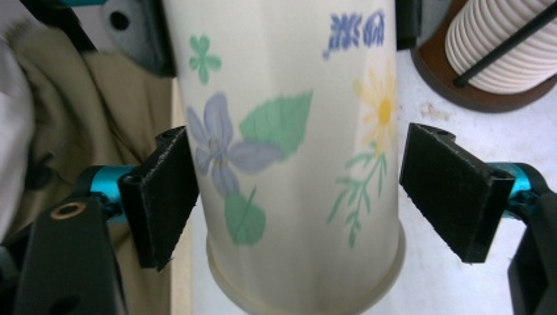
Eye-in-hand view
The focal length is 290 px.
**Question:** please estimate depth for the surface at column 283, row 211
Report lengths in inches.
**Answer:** 3.0 in

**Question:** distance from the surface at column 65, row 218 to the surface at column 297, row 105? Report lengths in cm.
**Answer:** 5.8 cm

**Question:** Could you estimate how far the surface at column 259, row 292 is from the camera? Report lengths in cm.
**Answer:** 10.0 cm

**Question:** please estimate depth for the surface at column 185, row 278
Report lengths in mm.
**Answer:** 174 mm

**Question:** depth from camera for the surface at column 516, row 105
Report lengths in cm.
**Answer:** 20.0 cm

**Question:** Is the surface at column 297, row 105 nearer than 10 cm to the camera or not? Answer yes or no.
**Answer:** yes

